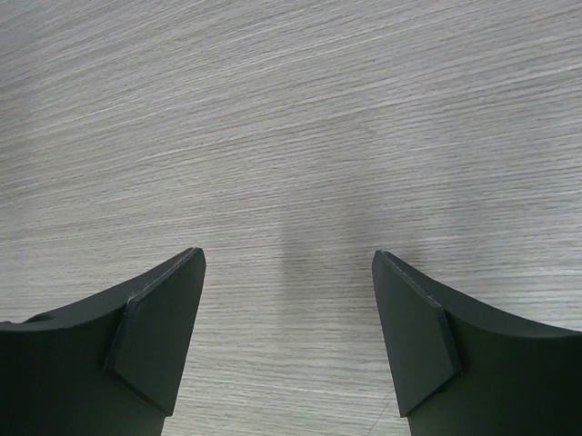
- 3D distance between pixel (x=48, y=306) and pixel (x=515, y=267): 35 centimeters
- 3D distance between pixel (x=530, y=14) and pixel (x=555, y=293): 15 centimeters
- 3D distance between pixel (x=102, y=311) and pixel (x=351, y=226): 16 centimeters
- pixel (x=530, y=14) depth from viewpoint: 19 centimeters
